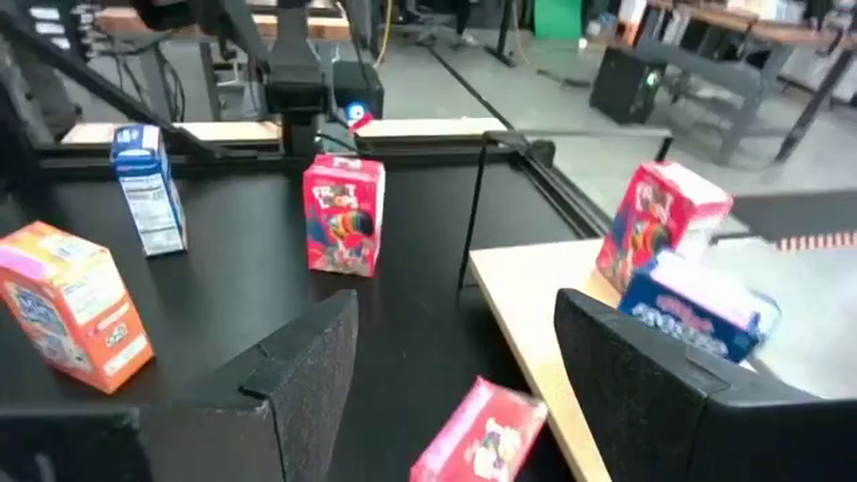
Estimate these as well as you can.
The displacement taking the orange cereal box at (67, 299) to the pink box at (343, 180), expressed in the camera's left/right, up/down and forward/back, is 6.3 inches right, 3.8 inches up and 5.3 inches forward.
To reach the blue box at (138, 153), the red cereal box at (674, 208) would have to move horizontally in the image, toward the left.
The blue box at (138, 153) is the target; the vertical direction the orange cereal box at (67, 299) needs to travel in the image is up.
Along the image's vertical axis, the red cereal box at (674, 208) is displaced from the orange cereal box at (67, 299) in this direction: up.
